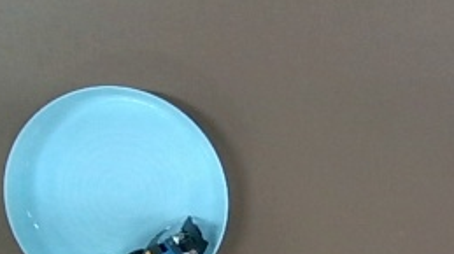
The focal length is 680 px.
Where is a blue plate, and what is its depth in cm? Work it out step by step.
Pixel: (109, 165)
Edges: (4, 196), (227, 196)
Size in the image = 227 − 4 = 223 px
True size ≈ 18.5 cm
Depth = focal length × true size ÷ size in the image = 680 × 18.5 ÷ 223 = 56.4 cm
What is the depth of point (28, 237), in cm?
56.9
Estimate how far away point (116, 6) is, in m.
0.541
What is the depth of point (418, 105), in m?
0.546
